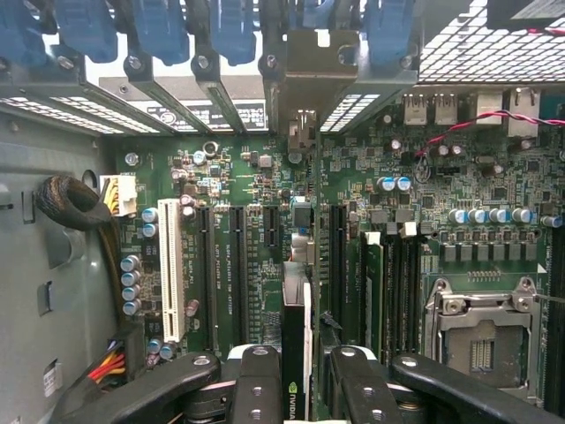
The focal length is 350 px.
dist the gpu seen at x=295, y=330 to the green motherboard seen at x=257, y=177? About 11 centimeters apart.
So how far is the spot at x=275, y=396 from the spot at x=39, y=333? The distance is about 13 centimeters.
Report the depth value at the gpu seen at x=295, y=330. 12 centimeters.
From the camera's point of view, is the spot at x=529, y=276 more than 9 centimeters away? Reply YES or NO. YES
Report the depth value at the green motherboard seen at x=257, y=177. It's 22 centimeters away.
